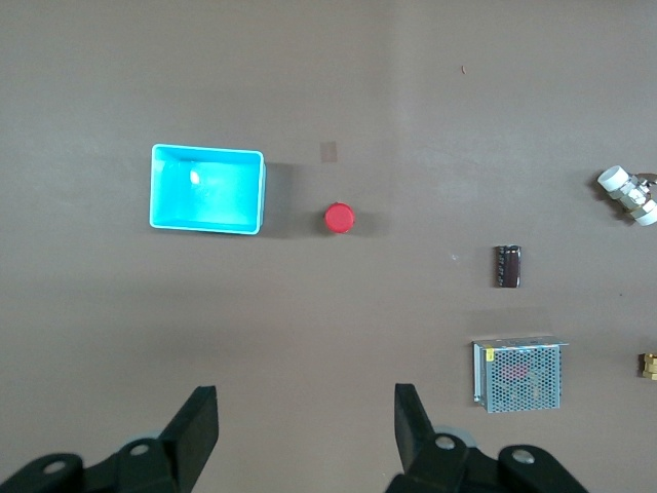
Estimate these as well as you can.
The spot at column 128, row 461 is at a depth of four inches.
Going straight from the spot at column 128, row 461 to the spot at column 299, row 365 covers twenty-one inches.
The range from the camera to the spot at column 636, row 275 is twenty-four inches.
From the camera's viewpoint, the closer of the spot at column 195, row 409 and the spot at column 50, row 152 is the spot at column 195, row 409.
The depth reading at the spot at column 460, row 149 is twenty-three inches.
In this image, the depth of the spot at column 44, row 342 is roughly twenty-four inches.
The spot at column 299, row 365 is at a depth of twenty-four inches.
